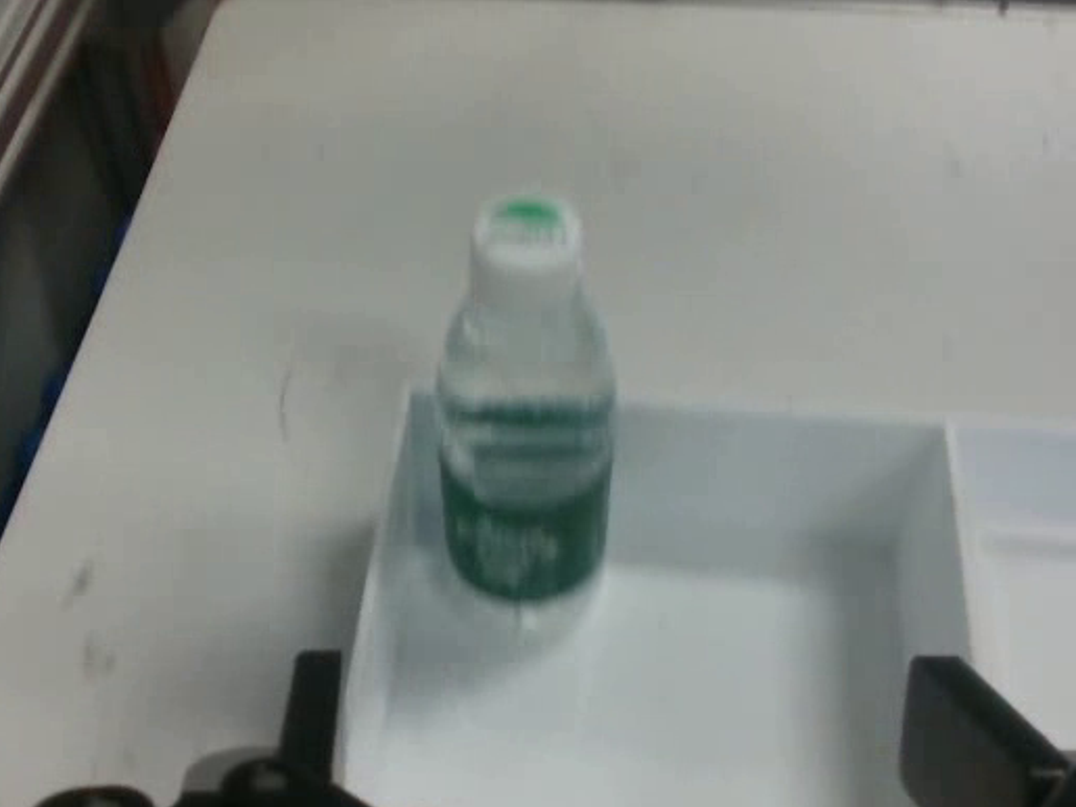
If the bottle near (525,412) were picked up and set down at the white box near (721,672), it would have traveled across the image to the right.
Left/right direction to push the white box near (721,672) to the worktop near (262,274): left.
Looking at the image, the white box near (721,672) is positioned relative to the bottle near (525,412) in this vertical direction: down.
